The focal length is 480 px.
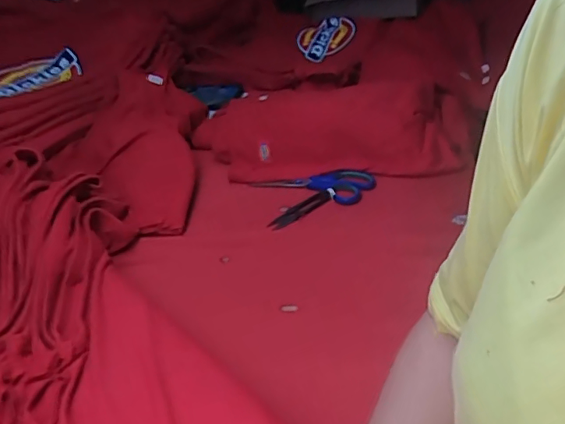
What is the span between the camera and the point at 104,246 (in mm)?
616

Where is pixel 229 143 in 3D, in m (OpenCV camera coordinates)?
(-0.087, -0.114, 0.798)

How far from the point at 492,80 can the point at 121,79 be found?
0.71 meters

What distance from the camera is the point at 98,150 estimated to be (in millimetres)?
812

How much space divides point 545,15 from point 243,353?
396 mm

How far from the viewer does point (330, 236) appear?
63.4cm

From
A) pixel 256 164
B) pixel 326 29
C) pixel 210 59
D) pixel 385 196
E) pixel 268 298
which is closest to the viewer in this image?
pixel 268 298

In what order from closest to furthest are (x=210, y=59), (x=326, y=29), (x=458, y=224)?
1. (x=458, y=224)
2. (x=210, y=59)
3. (x=326, y=29)

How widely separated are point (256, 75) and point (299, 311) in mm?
626

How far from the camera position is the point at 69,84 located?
846mm

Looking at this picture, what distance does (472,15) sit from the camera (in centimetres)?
114.1

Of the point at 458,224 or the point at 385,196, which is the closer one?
the point at 458,224

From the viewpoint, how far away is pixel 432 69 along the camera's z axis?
870 mm

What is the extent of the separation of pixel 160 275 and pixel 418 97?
19.19 inches

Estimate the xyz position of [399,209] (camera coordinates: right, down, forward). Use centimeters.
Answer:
(16.1, -0.4, 65.9)

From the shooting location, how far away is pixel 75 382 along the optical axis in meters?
0.44

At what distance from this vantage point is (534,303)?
0.662ft

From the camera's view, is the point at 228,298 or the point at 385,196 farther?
the point at 385,196

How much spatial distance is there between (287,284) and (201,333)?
11.7 cm

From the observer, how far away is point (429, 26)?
1.10 meters

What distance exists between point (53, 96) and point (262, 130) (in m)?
0.35

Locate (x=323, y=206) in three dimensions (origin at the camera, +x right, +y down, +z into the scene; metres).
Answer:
(0.057, -0.007, 0.678)

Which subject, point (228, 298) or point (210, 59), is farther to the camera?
point (210, 59)
